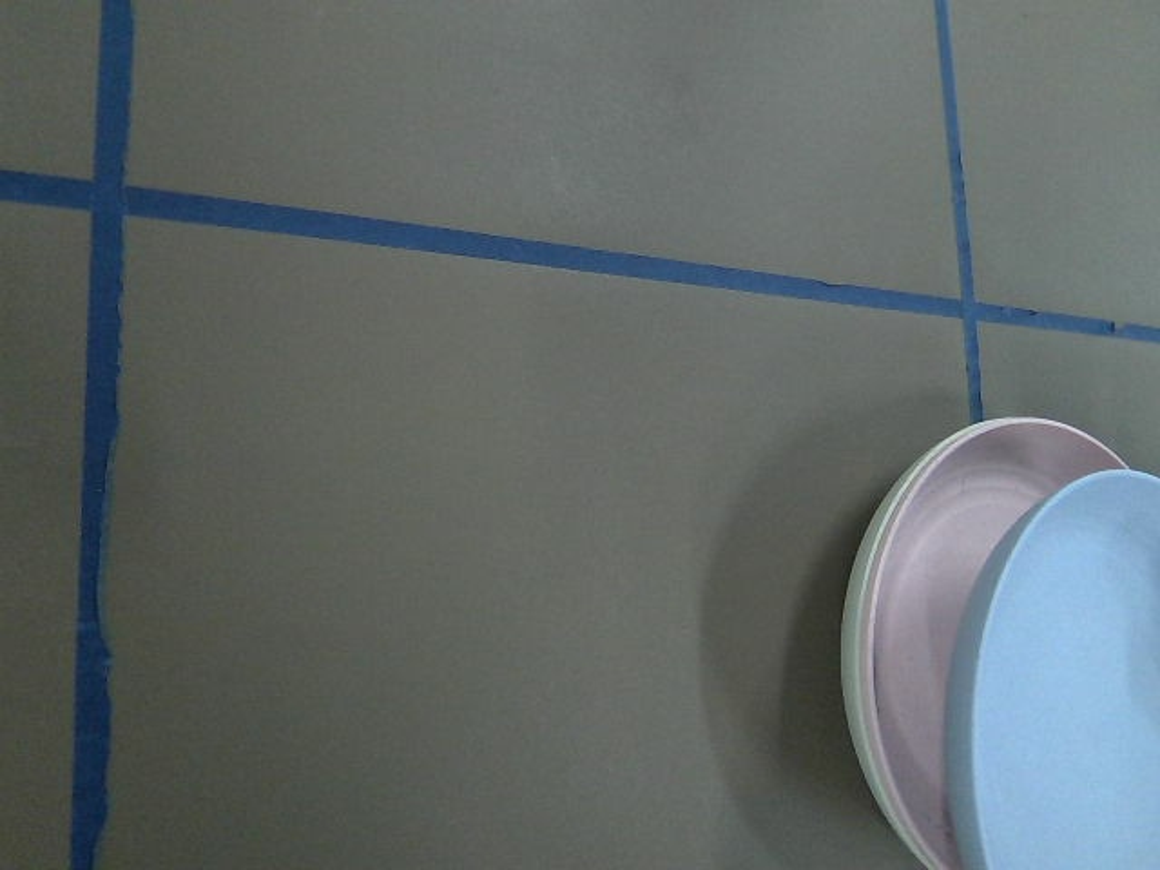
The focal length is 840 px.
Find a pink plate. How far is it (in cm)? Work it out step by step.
Location: (918, 617)
Edge pixels: (873, 795), (1027, 419)
Span in the image = sqrt((1027 - 873)**2 + (795 - 419)**2) = 406 px
Real span ~ 19.1 cm
Distance = focal length * real span / span in the image = 840 * 19.1 / 406 = 39.5 cm
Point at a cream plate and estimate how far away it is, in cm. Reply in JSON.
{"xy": [854, 662], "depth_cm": 35.9}
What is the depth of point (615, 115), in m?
0.364
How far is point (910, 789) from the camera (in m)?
0.374
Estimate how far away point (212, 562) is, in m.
0.278
